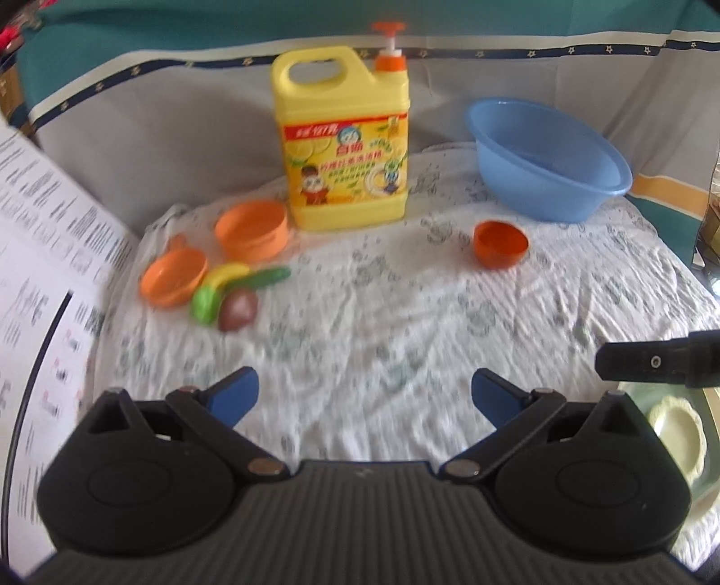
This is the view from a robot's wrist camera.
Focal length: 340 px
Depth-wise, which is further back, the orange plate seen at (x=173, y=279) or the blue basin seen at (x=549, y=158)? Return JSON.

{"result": "blue basin"}

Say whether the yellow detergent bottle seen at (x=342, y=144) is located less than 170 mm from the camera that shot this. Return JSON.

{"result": false}

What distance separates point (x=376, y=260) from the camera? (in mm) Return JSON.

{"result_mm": 381}

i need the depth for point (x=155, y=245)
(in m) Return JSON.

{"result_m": 0.424}

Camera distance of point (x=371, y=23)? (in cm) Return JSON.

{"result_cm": 37.4}

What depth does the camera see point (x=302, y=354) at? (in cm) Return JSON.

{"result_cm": 30.0}

